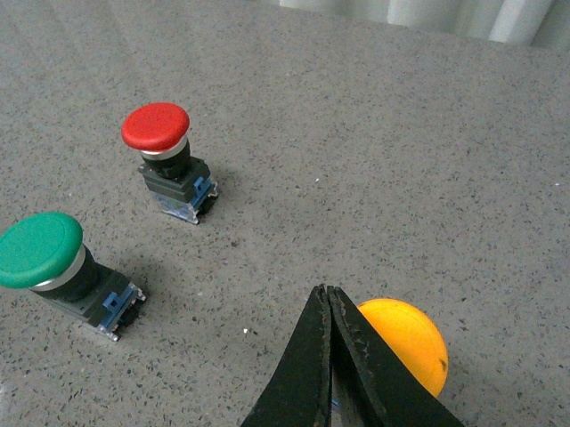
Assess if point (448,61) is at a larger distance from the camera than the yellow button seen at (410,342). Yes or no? Yes.
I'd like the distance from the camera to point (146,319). 21.0 centimetres.
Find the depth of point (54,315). 21.3 centimetres.
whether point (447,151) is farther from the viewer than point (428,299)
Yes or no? Yes.
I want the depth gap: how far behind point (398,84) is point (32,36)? 9.1 centimetres.
